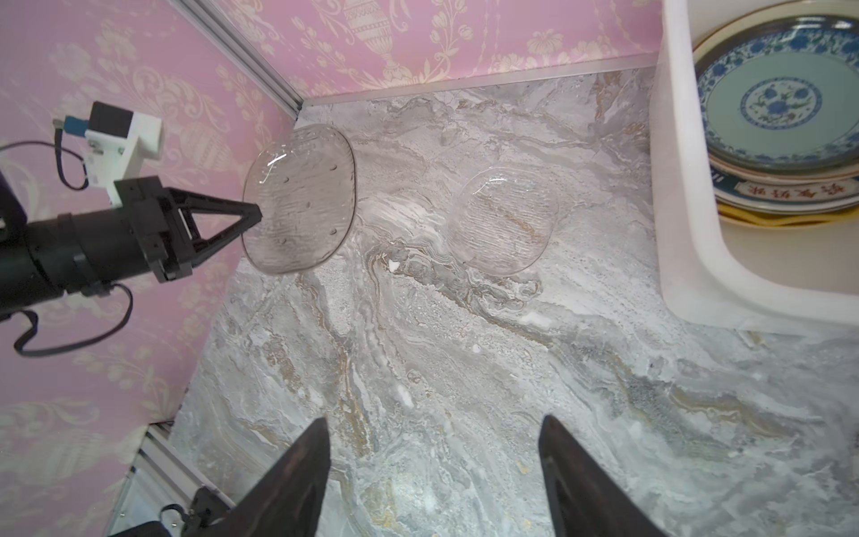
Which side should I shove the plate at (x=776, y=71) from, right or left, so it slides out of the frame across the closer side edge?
left
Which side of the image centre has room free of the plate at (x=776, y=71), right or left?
left
